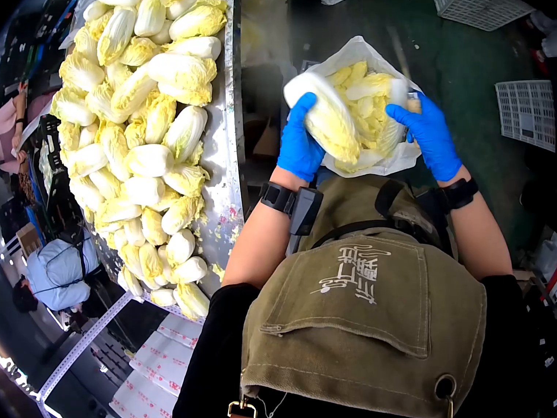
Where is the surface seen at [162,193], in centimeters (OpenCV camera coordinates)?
(-29.5, -3.9, 51.6)

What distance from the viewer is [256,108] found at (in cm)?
75.6

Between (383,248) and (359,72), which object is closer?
(383,248)

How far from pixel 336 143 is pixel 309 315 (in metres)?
0.237

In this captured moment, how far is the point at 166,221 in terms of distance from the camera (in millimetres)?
567

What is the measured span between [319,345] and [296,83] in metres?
0.310

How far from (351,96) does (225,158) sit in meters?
0.355

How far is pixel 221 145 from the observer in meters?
0.506

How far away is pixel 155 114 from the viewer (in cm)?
43.8

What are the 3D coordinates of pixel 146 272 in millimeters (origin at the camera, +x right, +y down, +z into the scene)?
(-408, 191, 585)

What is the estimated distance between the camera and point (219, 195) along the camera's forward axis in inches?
21.97

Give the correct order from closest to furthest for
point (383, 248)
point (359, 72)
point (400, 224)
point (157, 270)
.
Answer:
point (383, 248) < point (400, 224) < point (359, 72) < point (157, 270)

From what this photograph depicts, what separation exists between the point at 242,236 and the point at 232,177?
195 millimetres

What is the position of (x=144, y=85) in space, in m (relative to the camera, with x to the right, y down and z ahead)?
(-0.306, -0.276, 0.382)

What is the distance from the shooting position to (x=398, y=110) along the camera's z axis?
0.266 m

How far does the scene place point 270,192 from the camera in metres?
0.331

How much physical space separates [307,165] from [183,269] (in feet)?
1.726

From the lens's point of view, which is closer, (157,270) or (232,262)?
(232,262)

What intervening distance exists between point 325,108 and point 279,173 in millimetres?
120

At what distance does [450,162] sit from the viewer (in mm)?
239

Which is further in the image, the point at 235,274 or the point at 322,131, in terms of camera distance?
the point at 235,274

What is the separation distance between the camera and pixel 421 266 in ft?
0.603

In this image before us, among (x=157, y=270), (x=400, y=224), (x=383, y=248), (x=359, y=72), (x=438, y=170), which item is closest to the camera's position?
(x=383, y=248)
